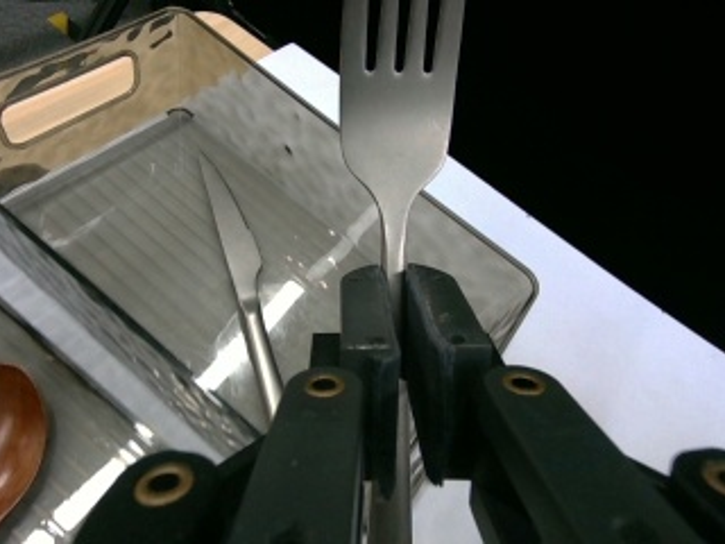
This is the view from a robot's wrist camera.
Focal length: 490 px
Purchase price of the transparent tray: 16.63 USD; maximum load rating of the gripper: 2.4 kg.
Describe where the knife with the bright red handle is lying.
The knife's handle is actually silver, not red, and it is lying inside the clear tray.
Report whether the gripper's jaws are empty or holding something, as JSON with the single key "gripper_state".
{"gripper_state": "holding something"}
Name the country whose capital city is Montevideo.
Montevideo is the capital of Uruguay.
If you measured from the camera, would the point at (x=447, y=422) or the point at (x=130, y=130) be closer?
the point at (x=447, y=422)
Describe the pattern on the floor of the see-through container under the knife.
It has a series of parallel straight lines or ridges.
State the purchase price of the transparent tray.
16.63 USD
